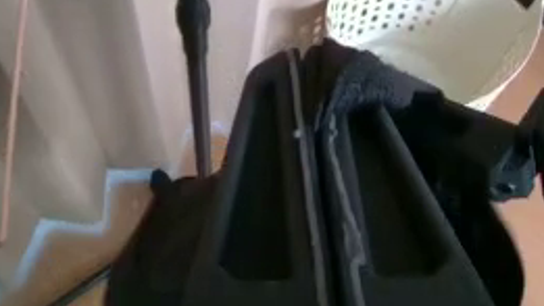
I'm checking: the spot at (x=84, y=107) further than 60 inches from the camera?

no

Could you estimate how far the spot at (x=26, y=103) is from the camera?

37.1 inches

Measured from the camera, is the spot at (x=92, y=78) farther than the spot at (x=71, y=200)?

no

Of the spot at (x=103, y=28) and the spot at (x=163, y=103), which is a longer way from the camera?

the spot at (x=163, y=103)

